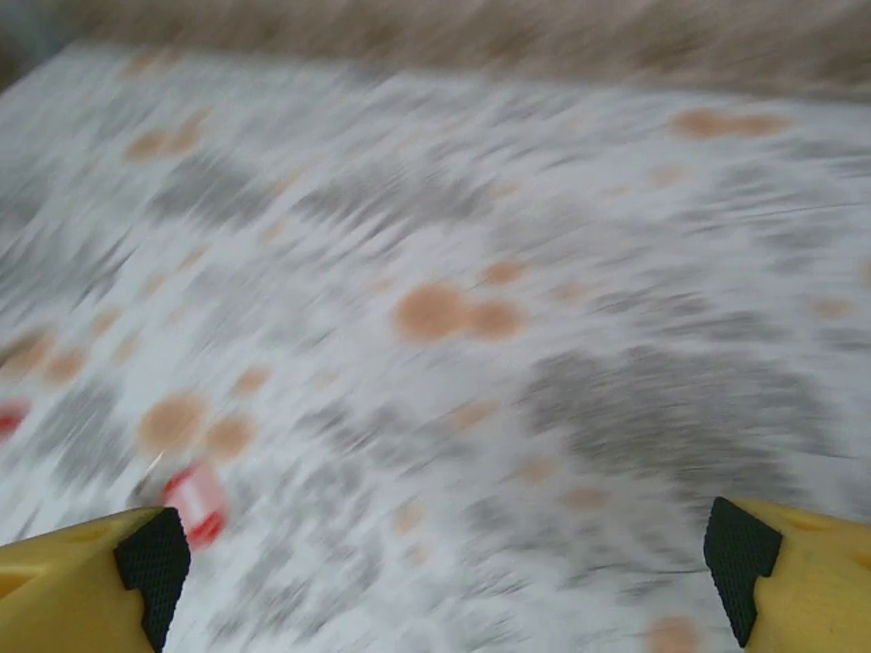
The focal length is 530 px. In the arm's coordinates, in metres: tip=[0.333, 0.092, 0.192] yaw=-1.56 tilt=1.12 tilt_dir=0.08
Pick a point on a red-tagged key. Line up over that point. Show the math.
Red-tagged key: pixel (195, 493)
Spot straight below the gripper: below the picture
Error right in the picture ≈ -0.162 m
Error up in the picture ≈ 0.082 m
Picture right, in the arm's axes = (cos(yaw), sin(yaw)) = (cos(-1.56), sin(-1.56)) = (0.011, -1.000)
Picture up, in the arm's axes = (-sin(yaw), cos(yaw)) = (1.000, 0.011)
Move = error right · picture right + error up · picture up = -0.162 · (0.011, -1.000) + 0.082 · (1.000, 0.011) = (0.080, 0.163) m
New position = tip + move = (0.333, 0.092) + (0.080, 0.163) = (0.413, 0.255) m
Length of the move = √(0.080² + 0.163²) = 0.182 m
Lined up before the move (within 0.02 m)? 0.182 ≥ 0.02, so no
